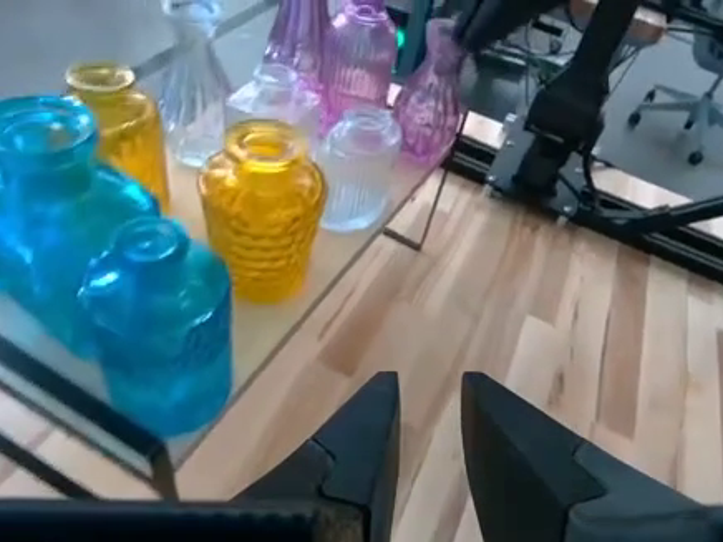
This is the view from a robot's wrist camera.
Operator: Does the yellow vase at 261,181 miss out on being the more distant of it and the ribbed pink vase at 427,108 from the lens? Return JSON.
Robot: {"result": "yes"}
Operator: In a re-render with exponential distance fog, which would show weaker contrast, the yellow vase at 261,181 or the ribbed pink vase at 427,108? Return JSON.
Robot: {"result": "the ribbed pink vase"}
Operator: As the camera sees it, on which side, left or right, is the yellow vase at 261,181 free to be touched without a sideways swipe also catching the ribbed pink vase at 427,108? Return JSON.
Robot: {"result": "left"}
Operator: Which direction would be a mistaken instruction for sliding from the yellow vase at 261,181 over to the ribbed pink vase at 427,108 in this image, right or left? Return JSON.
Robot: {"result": "left"}
